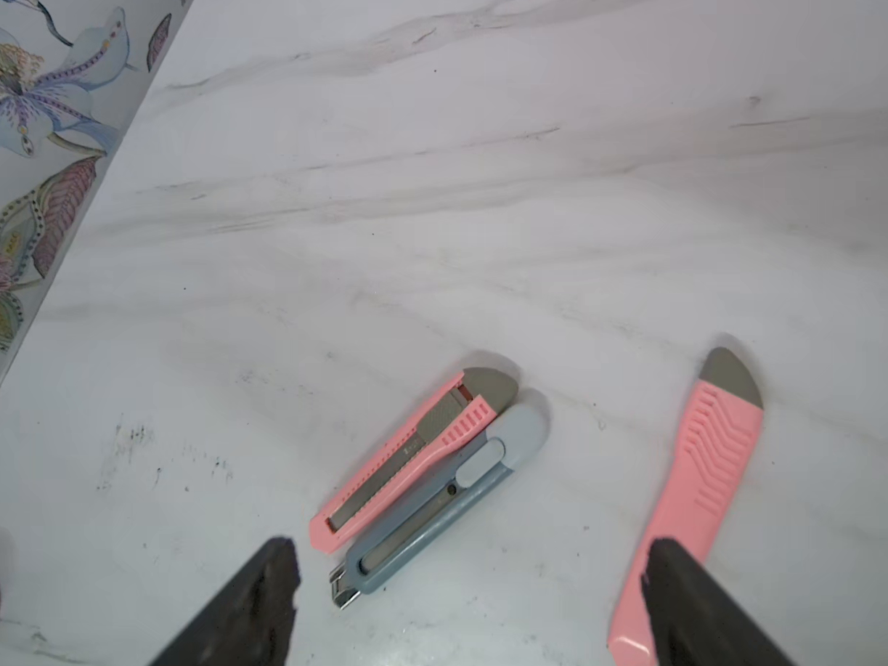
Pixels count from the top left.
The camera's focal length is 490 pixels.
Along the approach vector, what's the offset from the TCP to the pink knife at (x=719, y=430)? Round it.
It's 13 cm.

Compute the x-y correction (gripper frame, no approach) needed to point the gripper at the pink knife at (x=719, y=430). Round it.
Aligning the claw with the pink knife at (x=719, y=430) in the gripper frame takes 13 cm to the right and 8 cm down.

